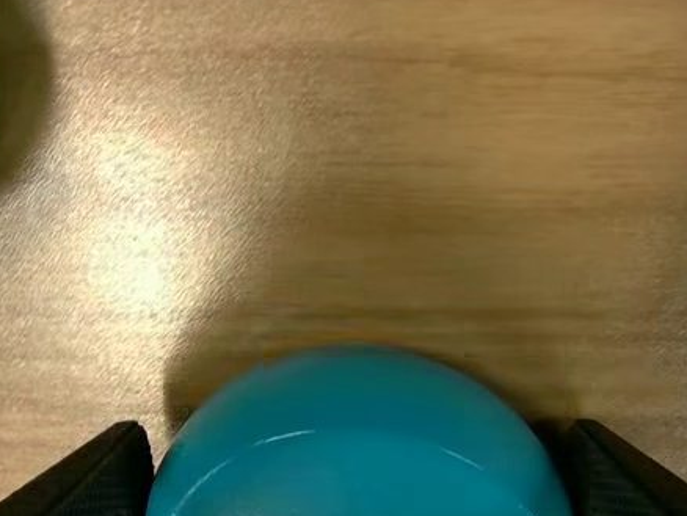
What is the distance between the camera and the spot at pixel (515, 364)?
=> around 93 mm
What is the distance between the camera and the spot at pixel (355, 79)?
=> around 82 mm
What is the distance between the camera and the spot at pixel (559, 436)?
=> around 97 mm
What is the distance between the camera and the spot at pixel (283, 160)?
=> around 87 mm
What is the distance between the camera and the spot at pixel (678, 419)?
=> around 93 mm
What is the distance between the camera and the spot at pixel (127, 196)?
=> around 92 mm
